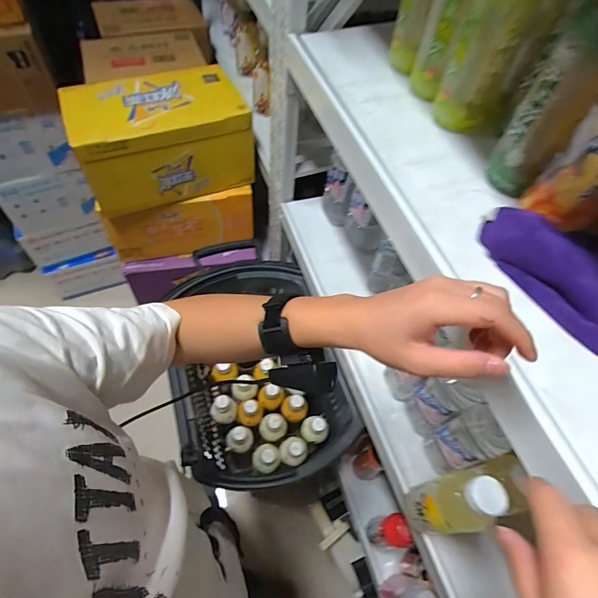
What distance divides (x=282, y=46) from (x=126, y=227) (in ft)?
2.07

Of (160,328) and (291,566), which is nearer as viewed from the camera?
(160,328)

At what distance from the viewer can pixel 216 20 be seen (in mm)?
1376

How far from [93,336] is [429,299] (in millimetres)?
275

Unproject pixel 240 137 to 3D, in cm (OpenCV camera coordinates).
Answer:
(-14.6, -40.3, 95.5)

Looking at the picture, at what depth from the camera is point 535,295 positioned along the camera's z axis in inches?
13.99

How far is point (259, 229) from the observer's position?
4.567 ft

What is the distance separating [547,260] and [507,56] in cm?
25.3

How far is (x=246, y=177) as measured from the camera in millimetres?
1043

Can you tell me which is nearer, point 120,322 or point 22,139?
point 120,322

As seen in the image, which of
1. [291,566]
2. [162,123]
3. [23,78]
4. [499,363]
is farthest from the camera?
[291,566]

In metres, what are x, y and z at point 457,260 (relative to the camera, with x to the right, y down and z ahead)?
(0.167, -0.041, 0.405)

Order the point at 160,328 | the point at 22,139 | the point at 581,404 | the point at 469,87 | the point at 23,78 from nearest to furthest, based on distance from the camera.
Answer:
the point at 581,404
the point at 160,328
the point at 469,87
the point at 23,78
the point at 22,139

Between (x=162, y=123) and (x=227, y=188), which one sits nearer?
(x=162, y=123)

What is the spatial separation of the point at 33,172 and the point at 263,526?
145.1 cm

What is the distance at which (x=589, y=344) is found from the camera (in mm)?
337

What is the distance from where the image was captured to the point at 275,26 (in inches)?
26.06

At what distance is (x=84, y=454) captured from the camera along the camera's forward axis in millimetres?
273

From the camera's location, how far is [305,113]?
1.09m

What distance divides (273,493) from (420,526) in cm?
95.0

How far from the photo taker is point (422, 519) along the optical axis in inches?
20.84

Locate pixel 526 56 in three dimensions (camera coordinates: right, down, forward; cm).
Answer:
(26.4, -28.2, 44.7)

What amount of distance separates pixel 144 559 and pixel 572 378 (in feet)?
1.22
